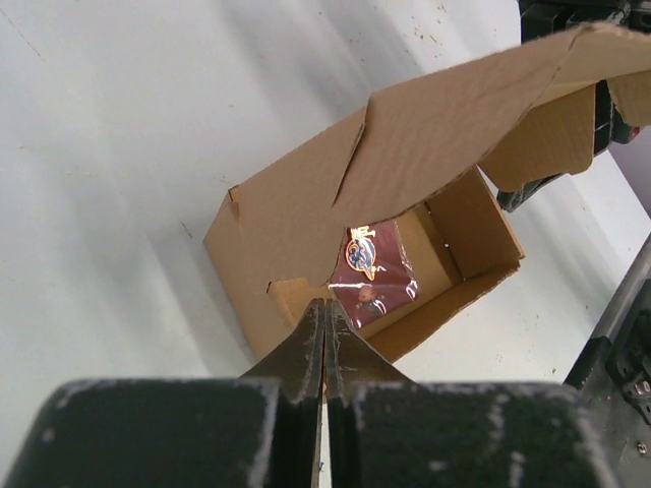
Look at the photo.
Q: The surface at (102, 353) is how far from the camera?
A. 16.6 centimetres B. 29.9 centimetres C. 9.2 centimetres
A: A.
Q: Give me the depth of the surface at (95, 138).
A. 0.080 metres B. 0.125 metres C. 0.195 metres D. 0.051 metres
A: C.
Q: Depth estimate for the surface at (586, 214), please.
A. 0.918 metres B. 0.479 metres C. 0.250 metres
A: B.
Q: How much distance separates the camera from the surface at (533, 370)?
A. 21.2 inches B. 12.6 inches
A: B.
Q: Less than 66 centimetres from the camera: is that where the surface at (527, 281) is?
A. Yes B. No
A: A.
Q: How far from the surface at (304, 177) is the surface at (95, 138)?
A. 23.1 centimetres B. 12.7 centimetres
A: B.
